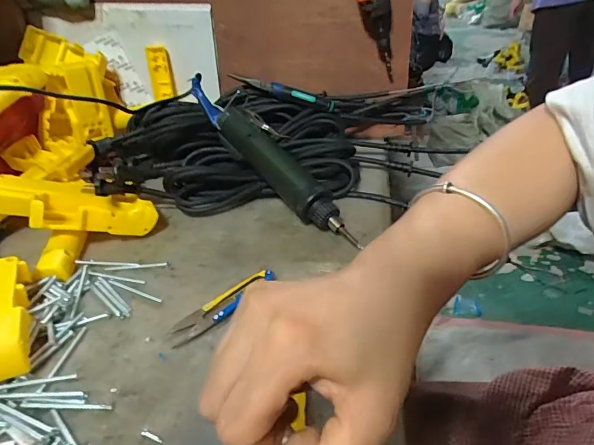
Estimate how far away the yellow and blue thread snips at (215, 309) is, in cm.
34.3
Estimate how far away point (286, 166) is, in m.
0.46
